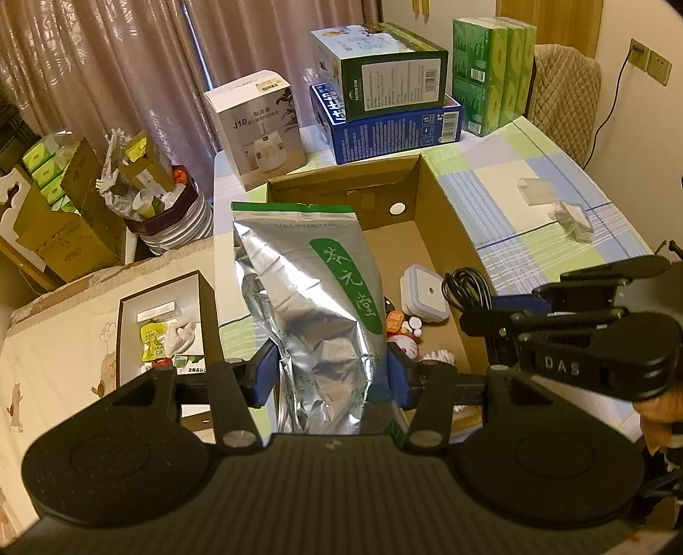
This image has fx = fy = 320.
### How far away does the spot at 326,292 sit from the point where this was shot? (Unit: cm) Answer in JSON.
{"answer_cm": 14.0}

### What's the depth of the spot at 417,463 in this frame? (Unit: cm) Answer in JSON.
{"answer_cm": 5.2}

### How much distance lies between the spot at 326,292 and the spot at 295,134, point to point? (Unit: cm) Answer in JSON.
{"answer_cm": 48.6}

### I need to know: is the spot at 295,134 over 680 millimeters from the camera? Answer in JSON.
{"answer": false}

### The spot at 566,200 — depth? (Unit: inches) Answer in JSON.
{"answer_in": 19.5}

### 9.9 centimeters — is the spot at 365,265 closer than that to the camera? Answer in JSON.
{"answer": false}

